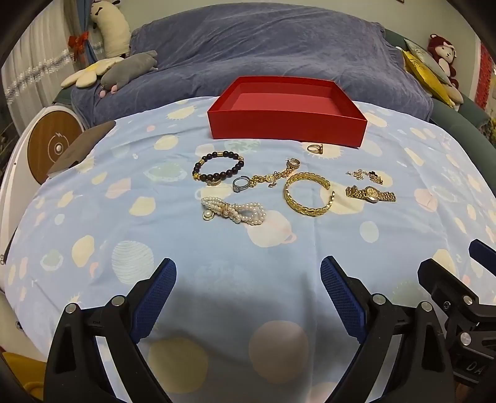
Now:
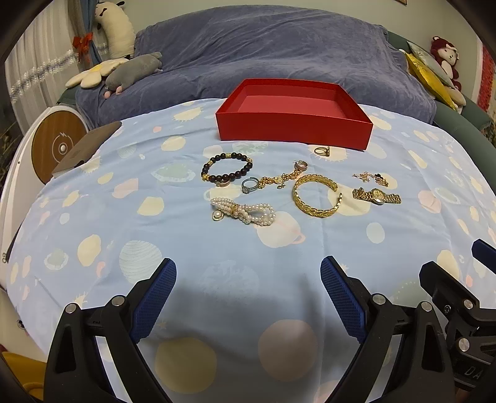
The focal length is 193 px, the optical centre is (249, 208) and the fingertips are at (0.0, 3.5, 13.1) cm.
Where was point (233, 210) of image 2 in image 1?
[223, 210]
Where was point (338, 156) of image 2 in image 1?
[332, 153]
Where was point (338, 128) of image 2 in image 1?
[332, 125]
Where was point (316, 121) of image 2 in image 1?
[311, 118]
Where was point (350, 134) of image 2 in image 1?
[344, 131]
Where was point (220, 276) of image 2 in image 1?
[211, 276]
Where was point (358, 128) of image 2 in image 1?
[353, 125]
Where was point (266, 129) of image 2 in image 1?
[259, 126]
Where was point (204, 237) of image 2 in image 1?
[194, 236]
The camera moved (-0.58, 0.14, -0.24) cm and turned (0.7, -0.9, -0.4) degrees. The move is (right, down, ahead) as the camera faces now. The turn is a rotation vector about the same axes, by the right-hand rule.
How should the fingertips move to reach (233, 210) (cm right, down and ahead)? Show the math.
Match in image 1: (223, 210)
Lens distortion: small
With the camera's turn undone = (223, 210) rotated by (-0.7, 0.9, 0.4) degrees = (226, 212)
Parallax in x = 226 - 233 = -7 px, too small to triangulate
Depth by eye ≈ 18.8 cm
Right of the camera = (x - centre x) · depth / focal length = (233 - 249) · 18.8 / 193 = -1.6 cm
Down from the camera = (y - centre y) · depth / focal length = (210 - 208) · 18.8 / 193 = 0.2 cm
Offset = (right, down, depth) - fingertips = (-1.6, 0.2, 18.8) - (0.0, 3.5, 13.1) = (-1.6, -3.3, 5.7) cm
Between the fingers? no
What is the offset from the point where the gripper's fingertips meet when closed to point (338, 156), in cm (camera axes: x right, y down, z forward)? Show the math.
Match in image 1: (332, 153)
Lens distortion: too large to triangulate
Depth by eye ≈ 25.4 cm
Right of the camera ≈ 13.2 cm
Down from the camera ≈ -7.7 cm
Offset = (right, down, depth) - fingertips = (13.2, -7.7, 25.4) - (0.0, 3.5, 13.1) = (13.2, -11.2, 12.3) cm
Between the fingers? no
